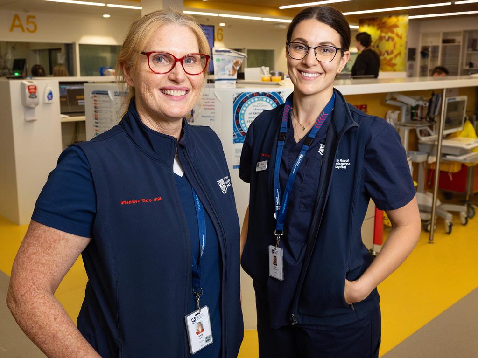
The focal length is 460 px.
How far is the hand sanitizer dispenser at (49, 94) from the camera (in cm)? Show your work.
Edge pixels: (49, 86), (48, 103)
Real size ≈ 19.0 cm
Size in the image = √((49 − 48)² + (103 − 86)²) = 17 px
Distance = focal length × real size / size in the image = 460 × 19.0 / 17 = 514.1 cm
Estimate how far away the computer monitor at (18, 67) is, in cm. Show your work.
Edge pixels: (19, 58), (19, 74)
Real size ≈ 28.6 cm
Size in the image = 74 − 58 = 16 px
Distance = focal length × real size / size in the image = 460 × 28.6 / 16 = 822.2 cm
